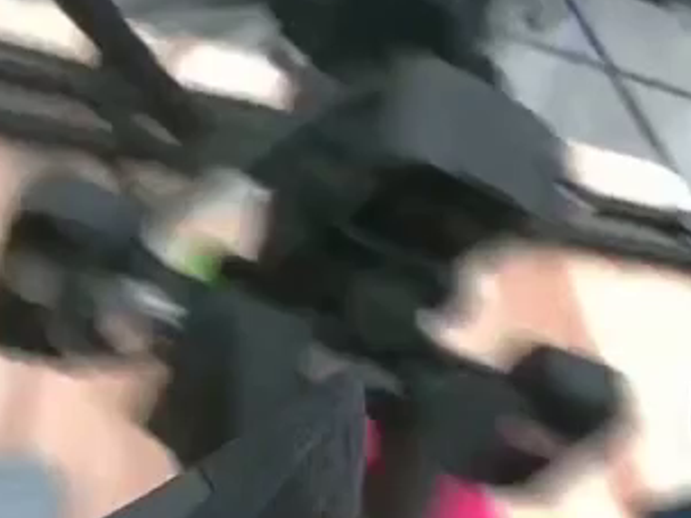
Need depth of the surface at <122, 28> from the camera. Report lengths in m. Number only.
0.486
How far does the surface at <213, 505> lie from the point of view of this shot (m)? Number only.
0.068
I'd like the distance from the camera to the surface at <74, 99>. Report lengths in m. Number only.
0.554
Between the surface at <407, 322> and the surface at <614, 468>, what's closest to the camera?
surface at <407, 322>
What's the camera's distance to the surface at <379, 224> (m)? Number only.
0.207
